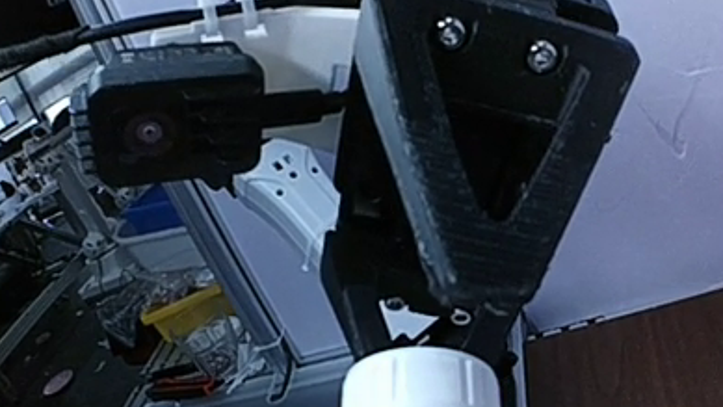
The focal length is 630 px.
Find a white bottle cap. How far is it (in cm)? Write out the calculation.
Location: (424, 380)
Endpoints: (342, 399), (497, 384)
Size in the image = sqrt((497 - 342)^2 + (399 - 384)^2) = 156 px
True size ≈ 2.7 cm
Depth = focal length * true size / size in the image = 630 * 2.7 / 156 = 10.9 cm
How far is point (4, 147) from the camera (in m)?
3.332
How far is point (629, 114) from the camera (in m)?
0.590
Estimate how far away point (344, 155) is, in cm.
17.3
